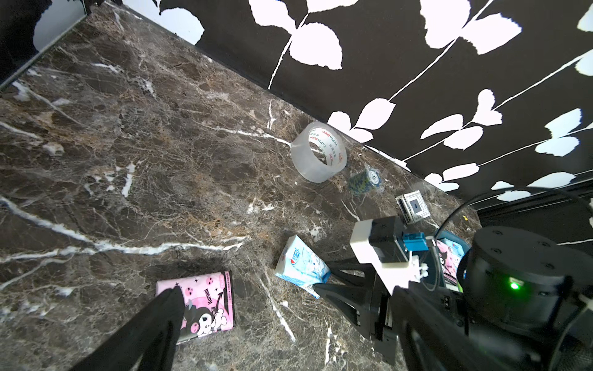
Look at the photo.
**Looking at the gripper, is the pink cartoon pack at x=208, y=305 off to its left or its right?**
Easy: left.

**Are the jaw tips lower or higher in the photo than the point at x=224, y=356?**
The jaw tips are higher in the photo.

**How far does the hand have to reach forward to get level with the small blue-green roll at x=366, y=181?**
Estimated 11.6 inches.

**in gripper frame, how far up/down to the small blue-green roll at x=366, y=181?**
It's 3.7 inches down in the gripper's frame.

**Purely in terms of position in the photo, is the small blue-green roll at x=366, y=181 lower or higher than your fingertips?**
In the photo, the small blue-green roll at x=366, y=181 appears higher than the fingertips.

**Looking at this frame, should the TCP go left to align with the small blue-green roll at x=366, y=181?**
No

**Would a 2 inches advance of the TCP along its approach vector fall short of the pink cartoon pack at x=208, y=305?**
Yes

